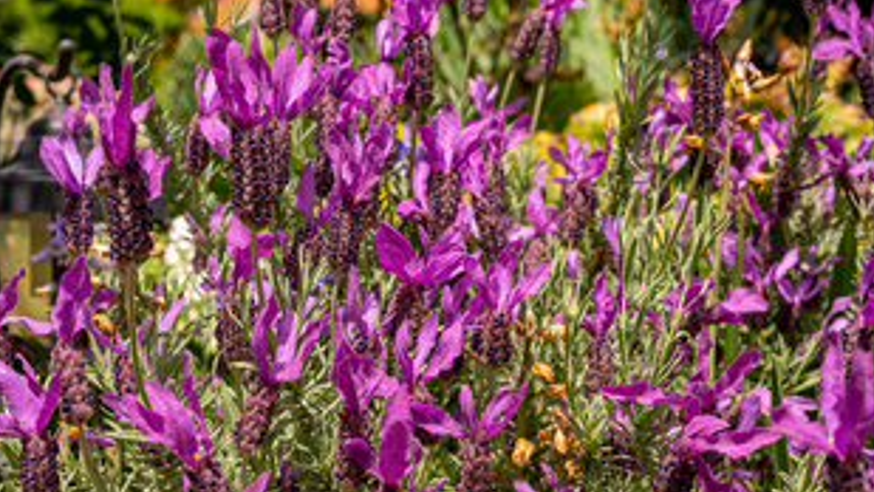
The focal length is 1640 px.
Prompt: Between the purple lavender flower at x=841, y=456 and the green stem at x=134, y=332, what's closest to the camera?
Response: the purple lavender flower

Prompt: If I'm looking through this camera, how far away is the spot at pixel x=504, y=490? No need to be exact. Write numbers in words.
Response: fifty-eight centimetres

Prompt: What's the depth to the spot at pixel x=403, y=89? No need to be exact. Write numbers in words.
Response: fifty-seven centimetres

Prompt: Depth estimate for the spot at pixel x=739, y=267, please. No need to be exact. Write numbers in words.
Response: sixty centimetres

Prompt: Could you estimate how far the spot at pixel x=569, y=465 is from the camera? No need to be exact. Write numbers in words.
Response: fifty-four centimetres

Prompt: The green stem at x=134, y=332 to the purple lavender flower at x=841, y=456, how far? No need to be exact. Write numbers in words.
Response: nineteen centimetres

